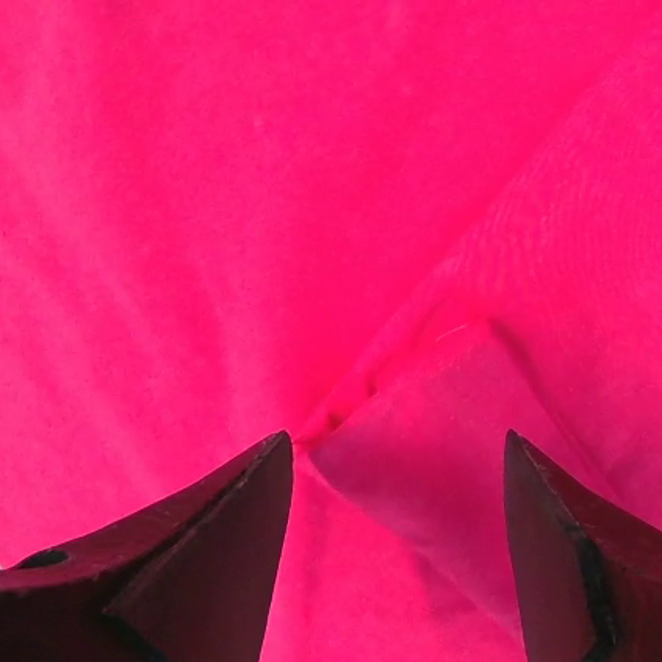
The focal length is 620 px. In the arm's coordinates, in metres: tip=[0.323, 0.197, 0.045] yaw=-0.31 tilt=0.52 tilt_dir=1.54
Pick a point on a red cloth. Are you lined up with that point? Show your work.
Red cloth: pixel (392, 230)
Going straight down, the gripper lands at: (411, 408)
Gap right in the picture ≈ -0.006 m
Gap up in the picture ≈ 0.048 m
Picture right, in the arm's axes = (cos(yaw), sin(yaw)) = (cos(-0.31), sin(-0.31)) = (0.952, -0.305)
Picture up, in the arm's axes = (-sin(yaw), cos(yaw)) = (0.305, 0.952)
Move = gap right × picture right + gap up × picture up = -0.006 × (0.952, -0.305) + 0.048 × (0.305, 0.952) = (0.009, 0.048) m
Goal = tip + move = (0.323, 0.197) + (0.009, 0.048) = (0.332, 0.245) m
Length of the move = √(0.009² + 0.048²) = 0.049 m
Lined up (within 0.02 m)? 0.049 ≥ 0.02, so no
